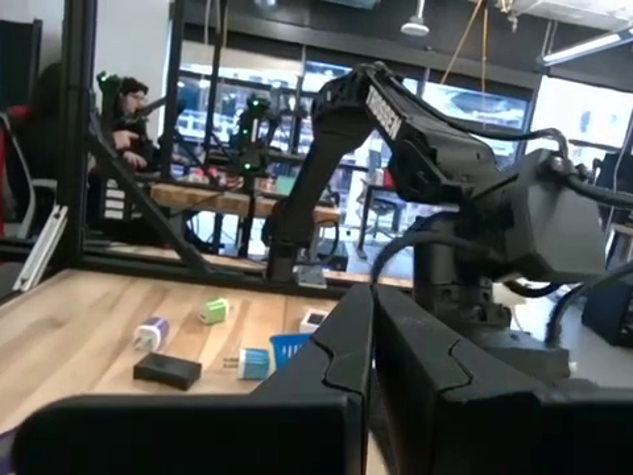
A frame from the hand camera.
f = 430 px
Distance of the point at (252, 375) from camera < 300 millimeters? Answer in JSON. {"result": false}
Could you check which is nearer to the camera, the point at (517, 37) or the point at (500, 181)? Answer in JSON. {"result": "point at (500, 181)"}
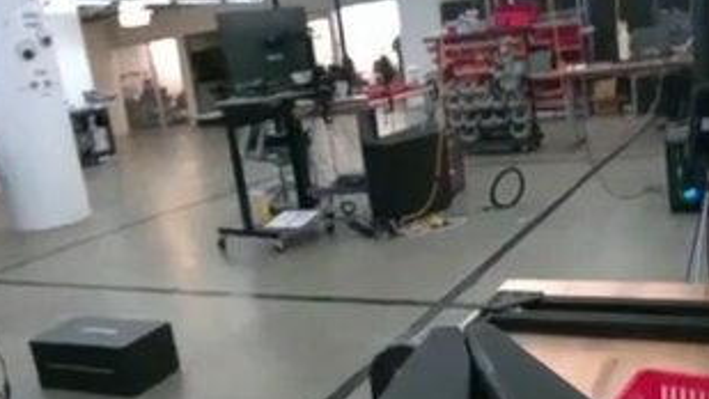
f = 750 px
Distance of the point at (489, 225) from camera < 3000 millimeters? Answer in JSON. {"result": false}
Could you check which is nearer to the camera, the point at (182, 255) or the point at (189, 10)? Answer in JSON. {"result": "point at (182, 255)"}
